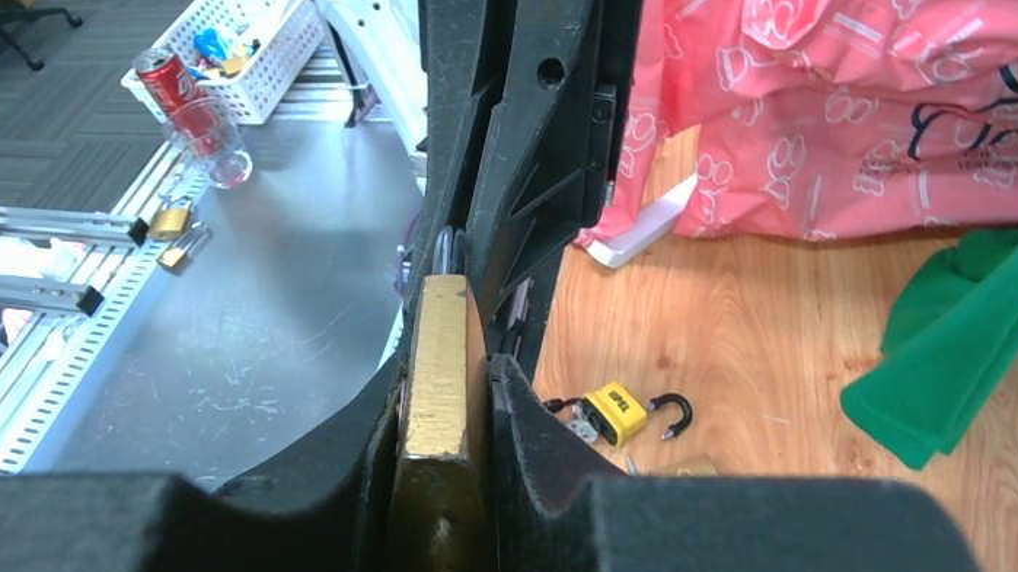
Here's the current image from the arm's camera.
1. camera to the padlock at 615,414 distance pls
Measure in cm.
52.6
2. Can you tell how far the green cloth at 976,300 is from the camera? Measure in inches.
12.0
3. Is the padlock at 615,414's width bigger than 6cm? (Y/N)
N
